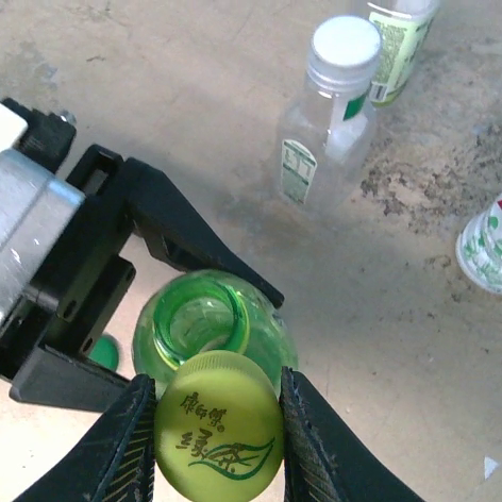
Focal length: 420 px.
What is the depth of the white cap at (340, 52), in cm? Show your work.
Real size: about 3.7 cm
Edges: (310, 47), (377, 60)
Size in the image = sqrt((377 - 310)^2 + (60 - 47)^2) = 68 px
Distance from the camera = focal length * real size / size in the image = 420 * 3.7 / 68 = 22.9 cm
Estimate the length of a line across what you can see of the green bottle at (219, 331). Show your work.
Real size: about 5.6 cm
Edges: (135, 334), (285, 330)
Size in the image = sqrt((285 - 135)^2 + (334 - 330)^2) = 150 px
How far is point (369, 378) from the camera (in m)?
0.313
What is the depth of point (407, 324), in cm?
32.5
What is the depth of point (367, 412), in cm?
30.4
